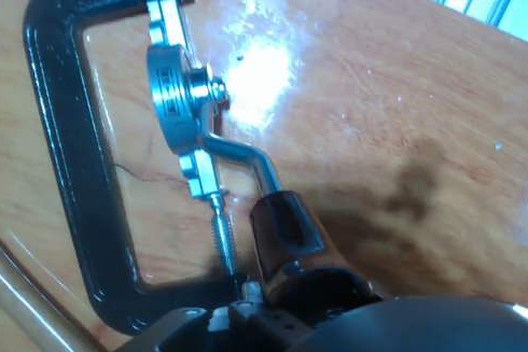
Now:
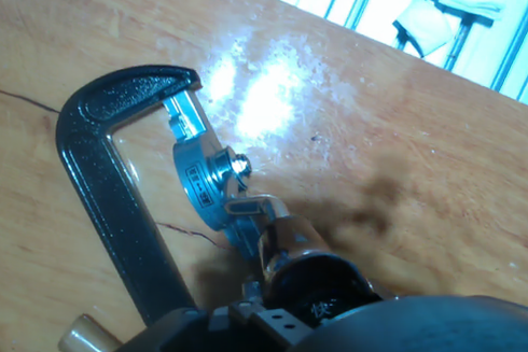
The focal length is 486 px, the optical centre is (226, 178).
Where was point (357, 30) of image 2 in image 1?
out of view
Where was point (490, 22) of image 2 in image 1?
out of view
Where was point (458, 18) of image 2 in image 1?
out of view
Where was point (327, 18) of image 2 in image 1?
out of view
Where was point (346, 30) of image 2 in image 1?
out of view
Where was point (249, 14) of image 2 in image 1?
out of view
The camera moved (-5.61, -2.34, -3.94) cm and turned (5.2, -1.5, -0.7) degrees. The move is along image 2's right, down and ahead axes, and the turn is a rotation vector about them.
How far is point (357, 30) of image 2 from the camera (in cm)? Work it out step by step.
Match in image 1: out of view, so can't triangulate
Depth by eye ≈ 42.4 cm
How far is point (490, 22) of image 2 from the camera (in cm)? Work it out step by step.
Match in image 1: out of view, so can't triangulate
Depth by eye ≈ 42.0 cm
